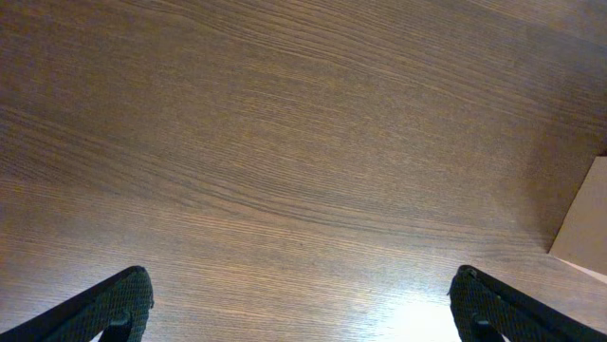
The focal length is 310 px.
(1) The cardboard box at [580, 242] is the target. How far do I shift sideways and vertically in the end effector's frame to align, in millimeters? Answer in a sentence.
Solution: Move the gripper 322 mm to the right and 158 mm down.
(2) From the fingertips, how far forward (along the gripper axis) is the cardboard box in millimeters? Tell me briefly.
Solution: Roughly 213 mm.
